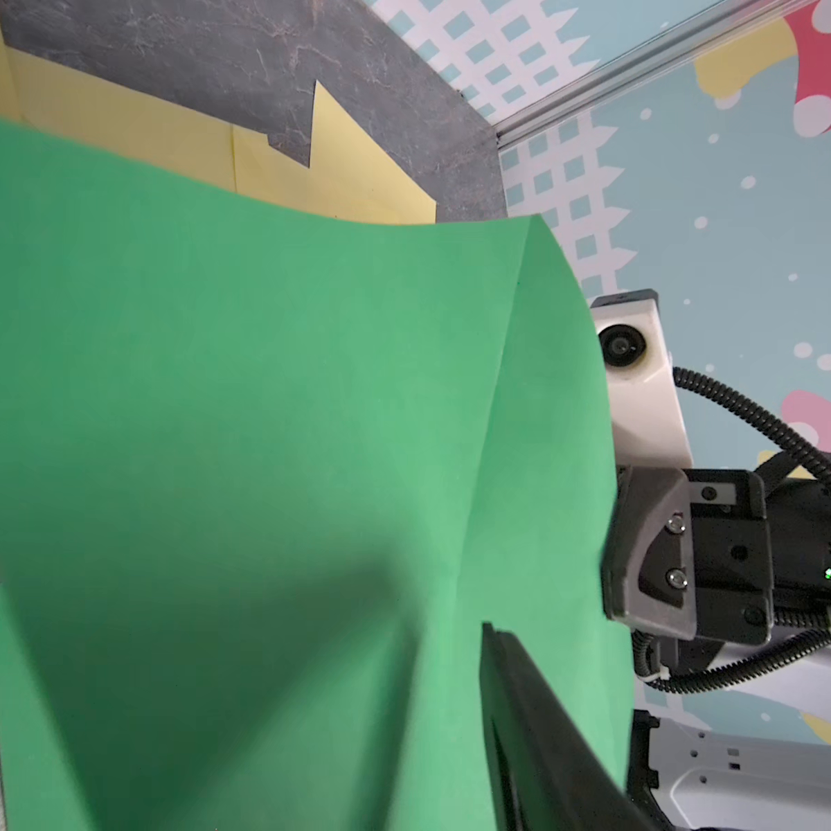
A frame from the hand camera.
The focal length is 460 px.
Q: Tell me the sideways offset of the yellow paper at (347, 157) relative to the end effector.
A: Left by 28 mm.
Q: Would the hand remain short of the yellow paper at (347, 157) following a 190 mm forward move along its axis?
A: Yes.
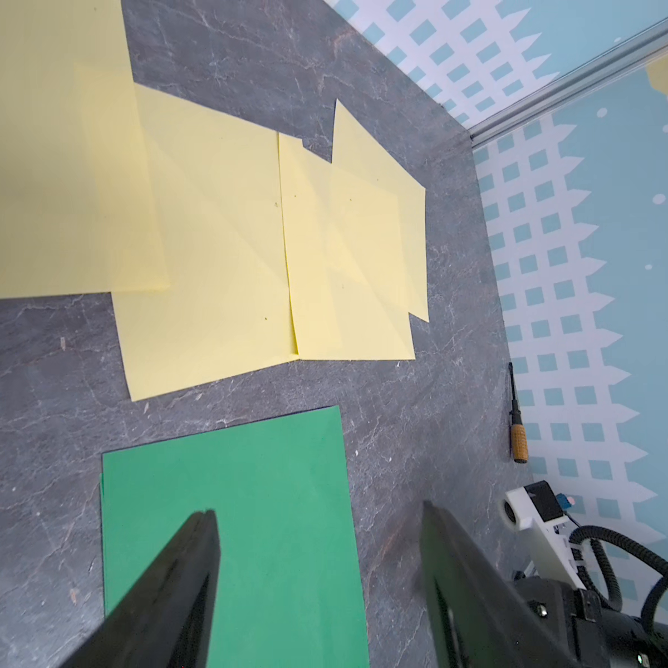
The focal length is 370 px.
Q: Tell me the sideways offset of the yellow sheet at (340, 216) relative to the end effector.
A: Right by 27 mm.
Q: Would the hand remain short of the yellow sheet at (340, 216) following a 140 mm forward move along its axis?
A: Yes.
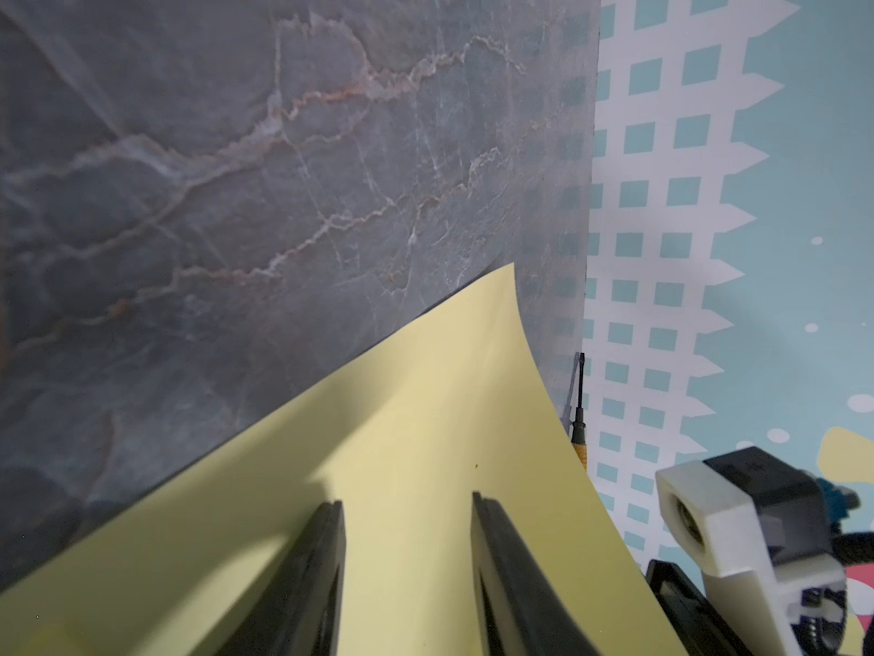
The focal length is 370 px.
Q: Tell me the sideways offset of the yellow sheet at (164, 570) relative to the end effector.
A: Left by 40 mm.
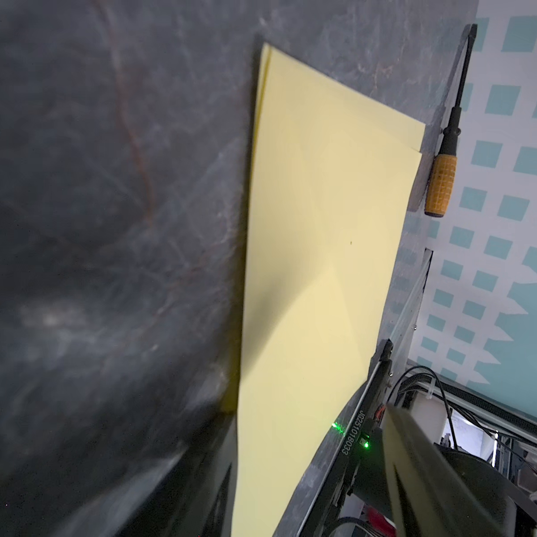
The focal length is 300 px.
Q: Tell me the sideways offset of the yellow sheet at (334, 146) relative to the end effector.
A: Right by 11 mm.
